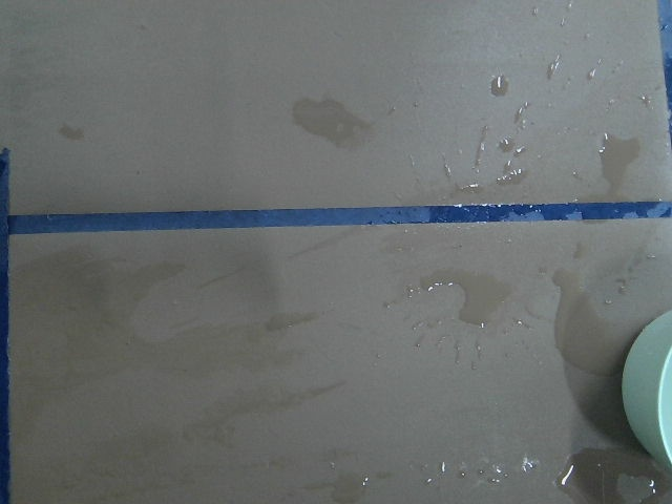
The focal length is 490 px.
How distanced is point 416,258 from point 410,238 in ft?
0.040

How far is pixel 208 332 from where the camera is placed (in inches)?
10.51

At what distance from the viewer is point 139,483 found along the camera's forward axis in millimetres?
259

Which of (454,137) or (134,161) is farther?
(454,137)

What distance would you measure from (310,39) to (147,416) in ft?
0.751

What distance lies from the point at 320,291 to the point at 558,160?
16.3cm

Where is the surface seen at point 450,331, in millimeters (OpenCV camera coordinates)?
(66, 44, 282)

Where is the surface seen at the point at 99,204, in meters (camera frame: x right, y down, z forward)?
(-0.129, -0.027, 0.265)

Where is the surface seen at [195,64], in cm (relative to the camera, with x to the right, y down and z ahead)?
(-7.9, -10.7, 27.4)

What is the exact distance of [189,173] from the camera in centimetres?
27.1

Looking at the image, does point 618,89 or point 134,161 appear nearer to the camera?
point 134,161

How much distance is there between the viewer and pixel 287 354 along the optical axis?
271 mm

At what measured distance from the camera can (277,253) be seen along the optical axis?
273mm

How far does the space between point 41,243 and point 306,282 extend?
0.143m

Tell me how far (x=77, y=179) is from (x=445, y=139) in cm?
20.8

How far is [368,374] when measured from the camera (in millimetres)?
275

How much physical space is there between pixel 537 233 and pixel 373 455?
16.0 cm

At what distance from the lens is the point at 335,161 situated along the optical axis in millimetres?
280

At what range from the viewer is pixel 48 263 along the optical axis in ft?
0.854

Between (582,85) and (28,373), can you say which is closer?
(28,373)

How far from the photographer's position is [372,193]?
28.1 centimetres
